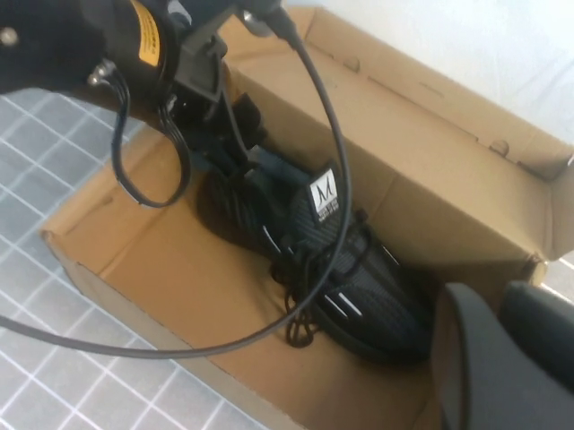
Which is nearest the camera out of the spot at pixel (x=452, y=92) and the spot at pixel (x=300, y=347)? The spot at pixel (x=300, y=347)
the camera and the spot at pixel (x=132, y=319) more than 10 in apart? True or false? True
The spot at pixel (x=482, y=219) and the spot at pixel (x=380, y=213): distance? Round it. 4 in
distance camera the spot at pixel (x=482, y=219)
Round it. 17 in
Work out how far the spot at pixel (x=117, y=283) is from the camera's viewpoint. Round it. 20 in
